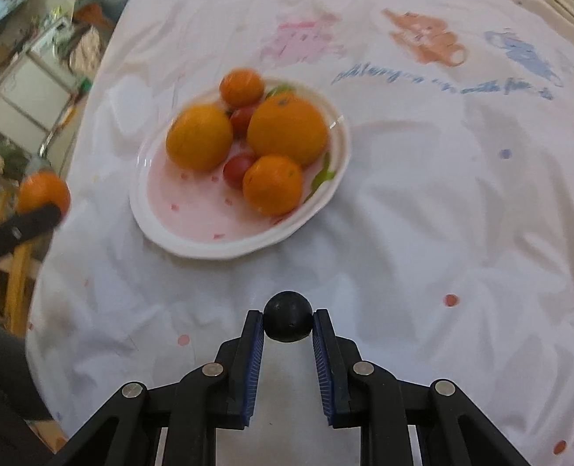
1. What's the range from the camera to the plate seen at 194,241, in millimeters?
188 mm
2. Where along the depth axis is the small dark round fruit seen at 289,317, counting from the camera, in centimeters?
11.6 cm
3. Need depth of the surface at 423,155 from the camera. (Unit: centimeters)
18.8 cm
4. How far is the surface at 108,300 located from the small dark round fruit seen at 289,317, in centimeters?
18.5 cm
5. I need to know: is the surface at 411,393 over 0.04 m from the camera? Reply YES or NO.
YES
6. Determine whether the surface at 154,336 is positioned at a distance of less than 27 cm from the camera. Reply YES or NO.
YES
